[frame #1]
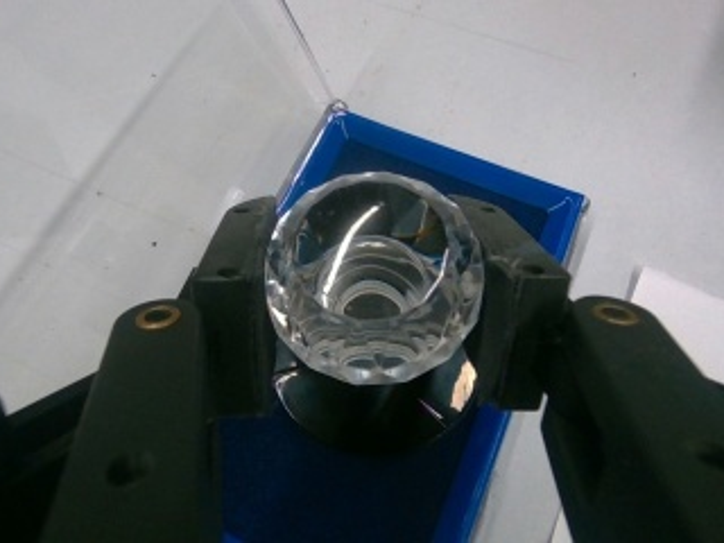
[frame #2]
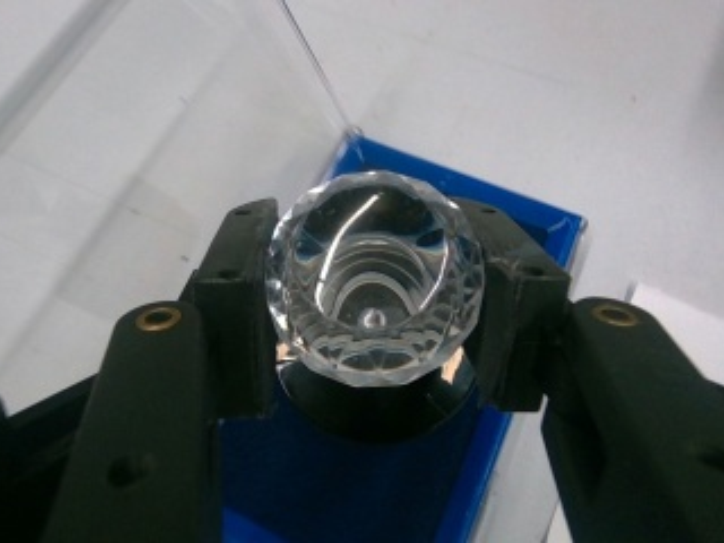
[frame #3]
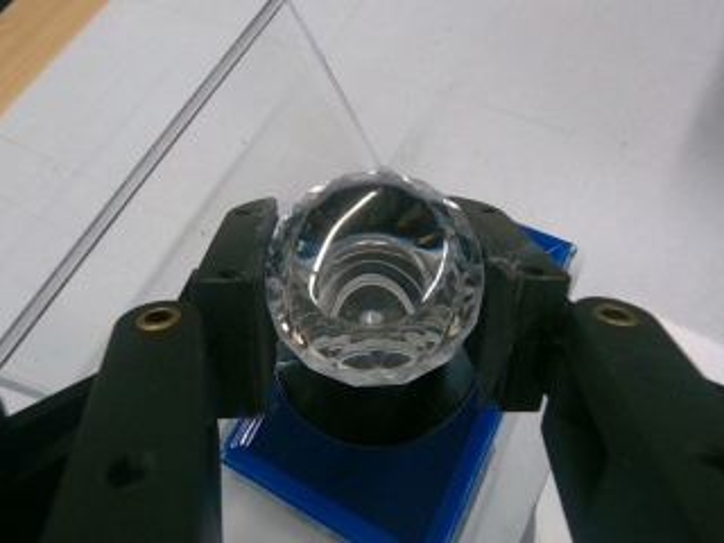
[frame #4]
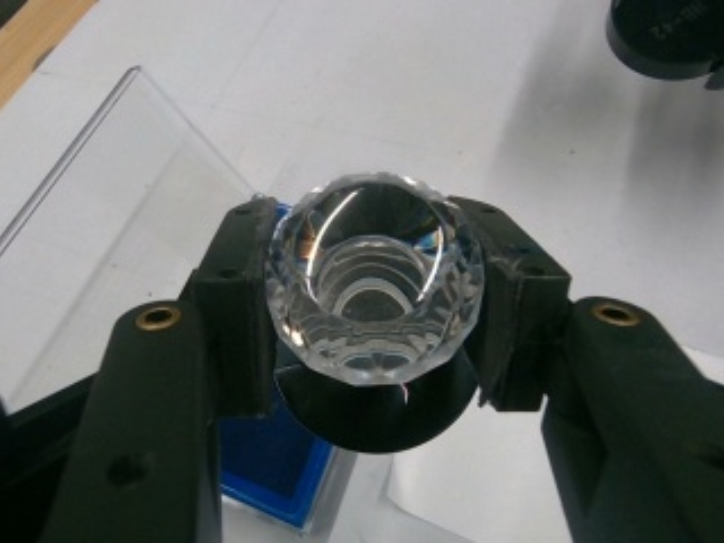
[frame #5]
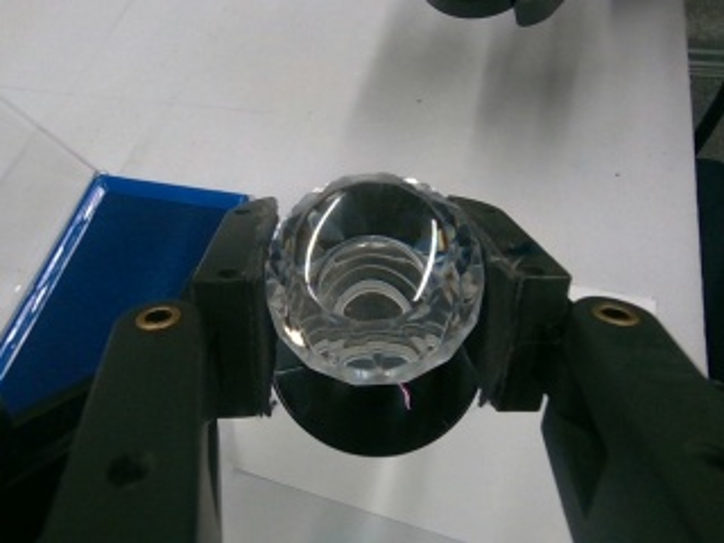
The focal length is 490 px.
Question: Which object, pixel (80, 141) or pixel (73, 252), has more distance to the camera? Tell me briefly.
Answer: pixel (80, 141)

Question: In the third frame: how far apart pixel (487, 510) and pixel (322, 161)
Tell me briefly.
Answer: Around 0.163m.

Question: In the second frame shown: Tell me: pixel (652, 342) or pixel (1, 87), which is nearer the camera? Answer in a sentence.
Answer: It's pixel (652, 342).

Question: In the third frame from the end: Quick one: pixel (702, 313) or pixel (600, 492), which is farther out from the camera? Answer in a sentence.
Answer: Pixel (702, 313) is farther.

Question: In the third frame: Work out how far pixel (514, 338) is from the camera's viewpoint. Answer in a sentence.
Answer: I'd estimate 0.086m.

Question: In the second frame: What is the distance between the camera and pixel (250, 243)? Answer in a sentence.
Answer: I'd estimate 0.093m.

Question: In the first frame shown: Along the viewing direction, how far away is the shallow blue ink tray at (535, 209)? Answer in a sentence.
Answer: The camera is 0.149m from the shallow blue ink tray at (535, 209).

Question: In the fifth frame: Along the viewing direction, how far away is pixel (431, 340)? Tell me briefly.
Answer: About 0.091m.

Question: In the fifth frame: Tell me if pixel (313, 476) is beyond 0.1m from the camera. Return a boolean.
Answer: true

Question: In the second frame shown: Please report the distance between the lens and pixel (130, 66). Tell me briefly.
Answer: Approximately 0.207m.

